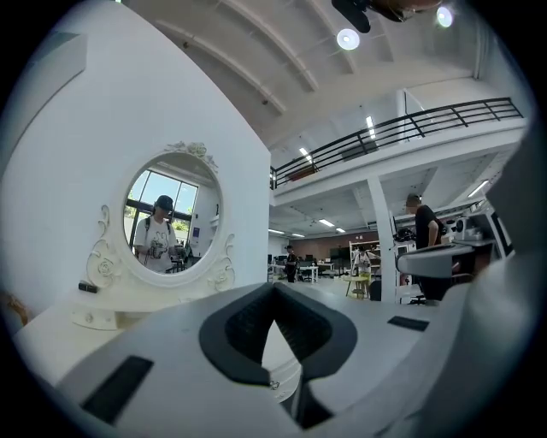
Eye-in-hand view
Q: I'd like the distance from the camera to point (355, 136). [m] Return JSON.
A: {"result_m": 2.58}
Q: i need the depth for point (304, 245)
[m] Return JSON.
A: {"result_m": 5.98}
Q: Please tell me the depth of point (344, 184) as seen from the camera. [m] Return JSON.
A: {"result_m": 2.33}
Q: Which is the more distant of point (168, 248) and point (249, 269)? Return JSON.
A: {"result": "point (249, 269)"}
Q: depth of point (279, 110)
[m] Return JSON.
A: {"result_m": 4.00}
